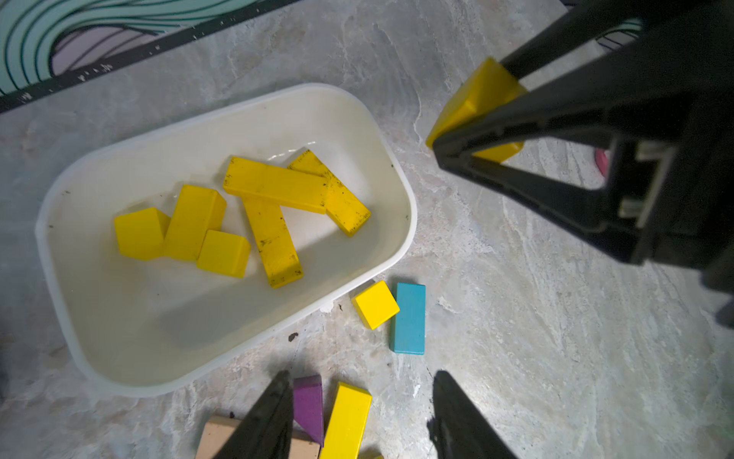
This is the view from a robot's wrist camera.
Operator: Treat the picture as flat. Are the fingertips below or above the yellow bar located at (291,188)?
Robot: below
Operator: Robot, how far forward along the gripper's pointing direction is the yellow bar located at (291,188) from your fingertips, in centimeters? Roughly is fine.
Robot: ~16 centimeters
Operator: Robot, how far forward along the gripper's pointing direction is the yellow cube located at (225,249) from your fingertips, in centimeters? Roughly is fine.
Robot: ~12 centimeters
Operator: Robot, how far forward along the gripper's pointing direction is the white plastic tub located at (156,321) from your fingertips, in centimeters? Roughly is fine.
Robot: ~10 centimeters
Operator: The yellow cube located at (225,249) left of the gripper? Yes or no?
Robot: yes
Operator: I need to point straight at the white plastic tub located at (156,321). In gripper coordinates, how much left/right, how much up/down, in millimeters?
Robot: 172 millimeters to the left and 70 millimeters down
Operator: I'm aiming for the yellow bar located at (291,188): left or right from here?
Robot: left
